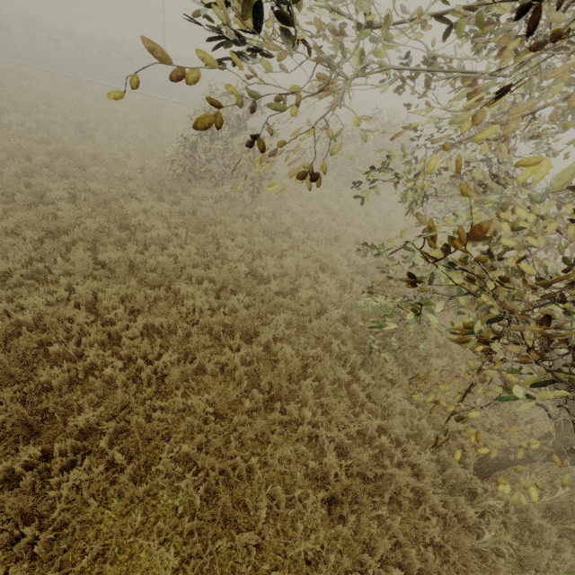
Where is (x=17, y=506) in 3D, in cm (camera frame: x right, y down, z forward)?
(-345, 279, 367)

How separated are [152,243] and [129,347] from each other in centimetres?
365

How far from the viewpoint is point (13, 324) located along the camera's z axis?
564 centimetres

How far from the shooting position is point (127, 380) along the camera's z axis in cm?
517

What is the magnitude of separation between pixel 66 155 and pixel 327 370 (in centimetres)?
1271

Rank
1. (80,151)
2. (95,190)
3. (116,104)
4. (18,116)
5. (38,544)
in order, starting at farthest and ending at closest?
(116,104)
(18,116)
(80,151)
(95,190)
(38,544)

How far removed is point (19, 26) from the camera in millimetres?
25484

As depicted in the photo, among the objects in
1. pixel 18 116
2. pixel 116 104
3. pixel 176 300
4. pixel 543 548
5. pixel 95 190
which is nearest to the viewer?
pixel 543 548

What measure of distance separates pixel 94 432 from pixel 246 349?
2.89 meters

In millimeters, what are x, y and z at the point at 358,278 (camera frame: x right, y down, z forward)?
(2238, -296, 9008)

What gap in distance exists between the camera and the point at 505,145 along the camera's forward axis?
3.26m

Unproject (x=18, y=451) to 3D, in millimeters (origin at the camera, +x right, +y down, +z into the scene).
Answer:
(-4055, 2471, 4332)

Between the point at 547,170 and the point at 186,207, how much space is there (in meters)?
10.3

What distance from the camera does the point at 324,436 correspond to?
5.05 meters

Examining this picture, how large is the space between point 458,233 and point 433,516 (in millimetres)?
5631

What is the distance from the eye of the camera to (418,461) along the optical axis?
5125 mm

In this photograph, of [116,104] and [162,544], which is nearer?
[162,544]

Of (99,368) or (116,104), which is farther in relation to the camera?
(116,104)

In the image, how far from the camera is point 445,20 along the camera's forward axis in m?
1.73

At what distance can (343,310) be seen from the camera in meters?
7.91

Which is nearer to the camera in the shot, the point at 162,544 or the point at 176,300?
the point at 162,544

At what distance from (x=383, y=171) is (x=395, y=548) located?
5.47 meters

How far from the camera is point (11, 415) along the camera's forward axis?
14.8 ft
